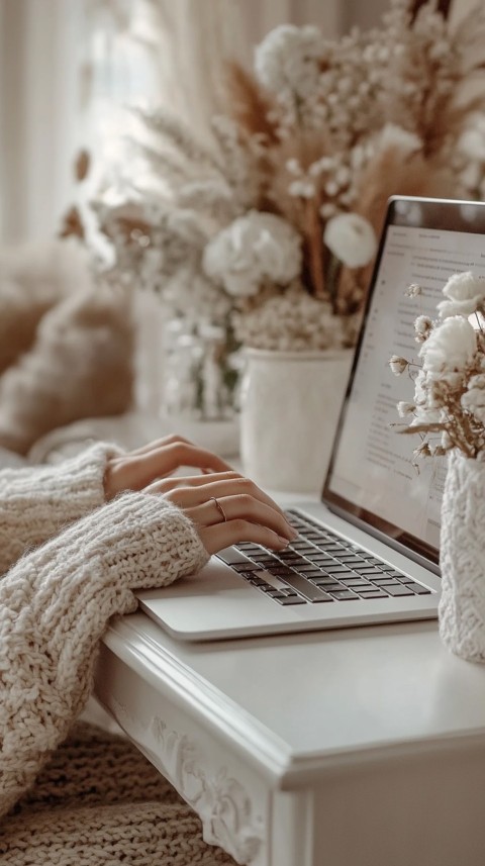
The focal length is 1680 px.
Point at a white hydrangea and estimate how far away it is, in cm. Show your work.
Position in the image: (292, 324)
Opposite edges: (233, 322), (349, 323)
Size in the image = sqrt((349 - 233)**2 + (323 - 322)**2) = 116 px
Real size ~ 12.9 cm
Depth = focal length * real size / size in the image = 1680 * 12.9 / 116 = 186.8 cm
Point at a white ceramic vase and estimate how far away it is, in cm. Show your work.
Position in the image: (291, 415)
Opposite edges: (277, 489), (302, 352)
Size in the image = sqrt((302 - 277)**2 + (489 - 352)**2) = 139 px
Real size ~ 15.7 cm
Depth = focal length * real size / size in the image = 1680 * 15.7 / 139 = 189.8 cm
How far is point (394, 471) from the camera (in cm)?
160.2
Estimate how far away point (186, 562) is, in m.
1.40
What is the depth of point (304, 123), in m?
1.97
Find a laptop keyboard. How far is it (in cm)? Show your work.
Position in the image: (318, 569)
Opposite edges: (217, 555), (429, 589)
Size in the image = sqrt((429 - 217)**2 + (589 - 555)**2) = 215 px
Real size ~ 18.7 cm
Depth = focal length * real size / size in the image = 1680 * 18.7 / 215 = 146.1 cm
